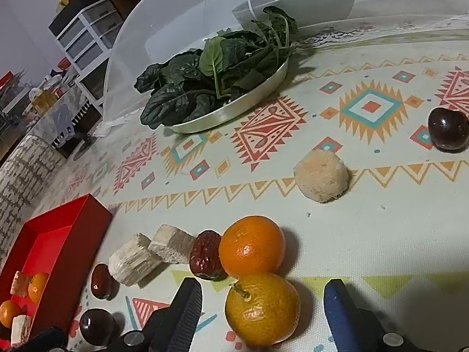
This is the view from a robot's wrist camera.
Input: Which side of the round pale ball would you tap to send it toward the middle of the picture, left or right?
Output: right
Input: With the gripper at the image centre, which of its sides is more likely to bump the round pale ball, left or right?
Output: right
